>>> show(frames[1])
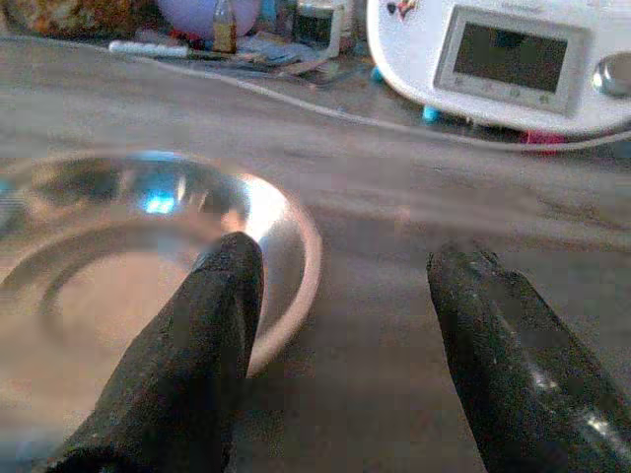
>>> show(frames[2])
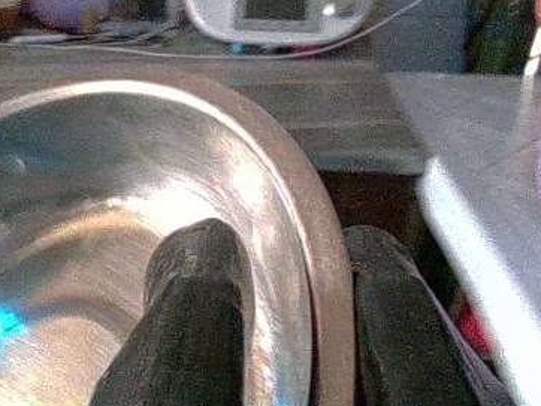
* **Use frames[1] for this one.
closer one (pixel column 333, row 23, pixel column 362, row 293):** Pixel column 362, row 293.
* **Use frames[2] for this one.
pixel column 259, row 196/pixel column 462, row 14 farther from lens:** Pixel column 462, row 14.
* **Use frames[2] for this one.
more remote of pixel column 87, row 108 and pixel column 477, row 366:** Pixel column 87, row 108.
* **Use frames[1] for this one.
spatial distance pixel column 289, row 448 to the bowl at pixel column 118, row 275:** 10.5 centimeters.
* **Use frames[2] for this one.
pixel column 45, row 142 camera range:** 15.4 centimeters.
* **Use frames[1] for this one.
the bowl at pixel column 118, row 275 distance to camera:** 17.0 centimeters.
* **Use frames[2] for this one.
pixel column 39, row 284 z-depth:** 16.1 centimeters.
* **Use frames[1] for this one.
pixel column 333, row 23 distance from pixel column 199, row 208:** 40.7 centimeters.
